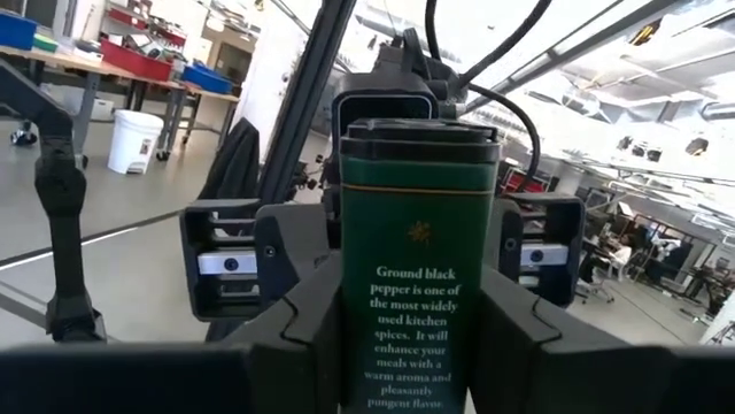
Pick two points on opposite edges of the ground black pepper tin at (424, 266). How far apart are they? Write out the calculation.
Real size ≈ 2.8 cm
Edge pixels: (342, 264), (481, 269)
Apparent size = √((481 − 342)² + (269 − 264)²) = 139 px
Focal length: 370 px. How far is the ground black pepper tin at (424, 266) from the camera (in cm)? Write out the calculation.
Depth = focal length × real size / apparent size = 370 × 2.8 / 139 = 7.5 cm
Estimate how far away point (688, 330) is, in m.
5.30
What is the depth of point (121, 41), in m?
3.60
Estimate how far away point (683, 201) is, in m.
5.23
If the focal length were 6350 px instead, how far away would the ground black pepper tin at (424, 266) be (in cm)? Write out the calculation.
Depth = focal length × real size / apparent size = 6350 × 2.8 / 139 = 127.9 cm
